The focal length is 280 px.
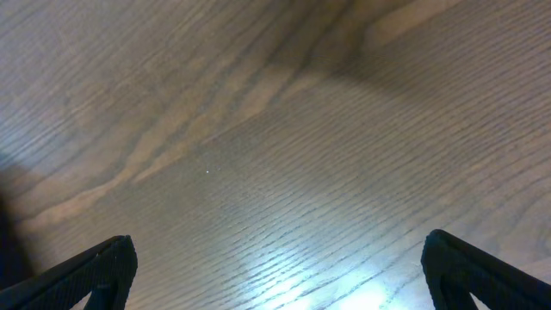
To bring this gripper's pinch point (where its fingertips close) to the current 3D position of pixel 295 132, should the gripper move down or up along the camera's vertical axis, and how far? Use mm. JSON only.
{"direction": "up", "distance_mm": 51}

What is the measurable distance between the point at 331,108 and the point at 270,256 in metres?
0.13

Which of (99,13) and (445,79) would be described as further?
(99,13)

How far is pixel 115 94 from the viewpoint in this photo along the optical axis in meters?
0.25

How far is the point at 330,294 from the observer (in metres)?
0.22

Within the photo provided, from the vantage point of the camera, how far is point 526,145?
18.3cm

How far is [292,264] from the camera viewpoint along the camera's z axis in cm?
22.2

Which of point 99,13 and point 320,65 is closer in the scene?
point 320,65

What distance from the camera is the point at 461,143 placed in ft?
0.63

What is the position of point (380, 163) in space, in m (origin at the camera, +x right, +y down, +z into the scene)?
(0.079, 0.007, 0.204)

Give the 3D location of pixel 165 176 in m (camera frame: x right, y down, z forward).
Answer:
(-0.093, 0.020, 0.242)

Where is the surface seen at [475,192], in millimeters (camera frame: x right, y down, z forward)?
(140, 27, 191)

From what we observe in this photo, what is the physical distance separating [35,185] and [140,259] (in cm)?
27.3

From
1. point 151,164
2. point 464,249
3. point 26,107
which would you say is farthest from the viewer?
point 26,107

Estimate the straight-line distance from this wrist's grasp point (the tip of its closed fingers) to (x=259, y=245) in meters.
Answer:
0.14

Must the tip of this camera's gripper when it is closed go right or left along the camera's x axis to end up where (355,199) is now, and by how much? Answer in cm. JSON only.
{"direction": "right", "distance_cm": 6.2}

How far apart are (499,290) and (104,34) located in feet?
1.01

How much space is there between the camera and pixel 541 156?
7.16 inches

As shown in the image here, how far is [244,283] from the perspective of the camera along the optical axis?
232mm

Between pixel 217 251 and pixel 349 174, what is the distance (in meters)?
0.13

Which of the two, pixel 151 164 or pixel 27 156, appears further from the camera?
pixel 27 156

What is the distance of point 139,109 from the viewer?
0.802ft

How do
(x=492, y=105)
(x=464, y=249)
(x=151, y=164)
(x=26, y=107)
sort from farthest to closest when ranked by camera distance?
(x=26, y=107), (x=151, y=164), (x=492, y=105), (x=464, y=249)

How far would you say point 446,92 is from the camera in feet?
0.63

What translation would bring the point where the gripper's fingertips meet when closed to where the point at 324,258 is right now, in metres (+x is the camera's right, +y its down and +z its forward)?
(0.040, 0.047, 0.122)

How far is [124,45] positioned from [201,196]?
15.0 centimetres

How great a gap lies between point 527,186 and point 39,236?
418mm
